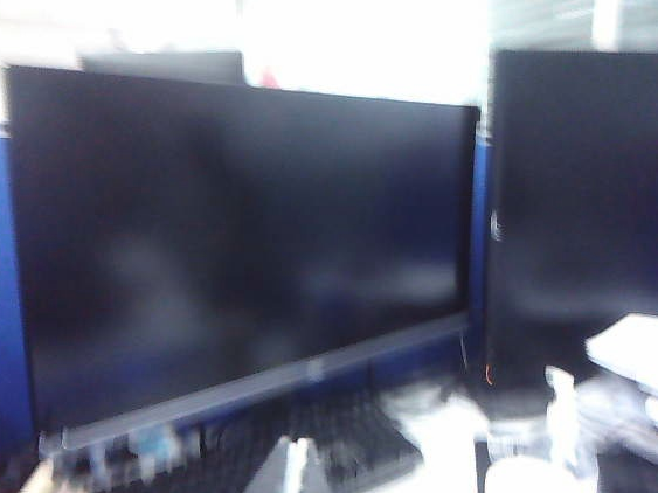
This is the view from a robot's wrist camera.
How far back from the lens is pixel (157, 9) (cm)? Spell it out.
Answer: Three hundred eighty-nine centimetres
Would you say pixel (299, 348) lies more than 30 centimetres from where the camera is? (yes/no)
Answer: Yes
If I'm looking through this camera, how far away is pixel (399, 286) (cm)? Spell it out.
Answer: Seventy-five centimetres
